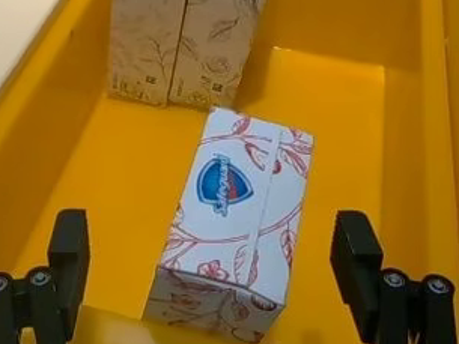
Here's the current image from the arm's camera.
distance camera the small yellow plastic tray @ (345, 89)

From the lens, the small yellow plastic tray @ (345, 89) is about 34.7 centimetres away.

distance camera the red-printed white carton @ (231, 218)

From the lens, the red-printed white carton @ (231, 218) is about 16.4 centimetres away.

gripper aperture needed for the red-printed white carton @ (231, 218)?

Measured across, the red-printed white carton @ (231, 218) comes to 3.4 centimetres.

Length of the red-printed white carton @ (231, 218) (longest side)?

From one end to the other, the red-printed white carton @ (231, 218) is roughly 6.5 centimetres.

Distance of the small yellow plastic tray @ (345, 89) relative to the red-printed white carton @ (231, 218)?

The real-world distance between the red-printed white carton @ (231, 218) and the small yellow plastic tray @ (345, 89) is approximately 20.6 centimetres.

